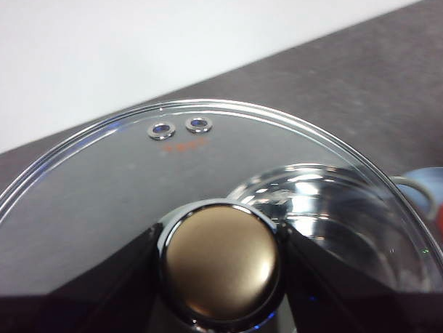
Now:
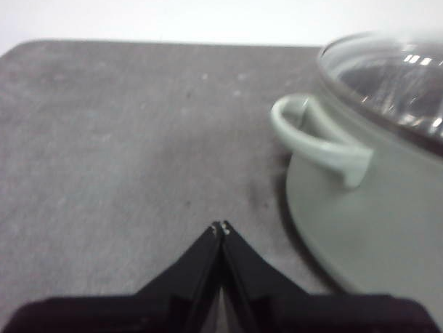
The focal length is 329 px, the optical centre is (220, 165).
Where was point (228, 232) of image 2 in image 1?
on the gripper
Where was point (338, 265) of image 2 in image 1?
out of view
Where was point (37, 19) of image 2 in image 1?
out of view
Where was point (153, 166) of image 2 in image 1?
hidden
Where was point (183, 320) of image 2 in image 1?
on the gripper
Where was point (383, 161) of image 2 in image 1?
out of view
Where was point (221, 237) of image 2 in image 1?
on the gripper
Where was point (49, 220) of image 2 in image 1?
out of view
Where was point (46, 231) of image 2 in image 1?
out of view
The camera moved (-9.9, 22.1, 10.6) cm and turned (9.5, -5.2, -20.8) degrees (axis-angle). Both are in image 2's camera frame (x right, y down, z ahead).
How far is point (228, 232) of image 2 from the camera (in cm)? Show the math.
Match in image 1: it moves with the camera, so can't triangulate
Estimated depth: about 11.9 cm
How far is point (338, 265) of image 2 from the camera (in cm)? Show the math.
Match in image 1: out of view, so can't triangulate
Estimated depth: about 21.4 cm
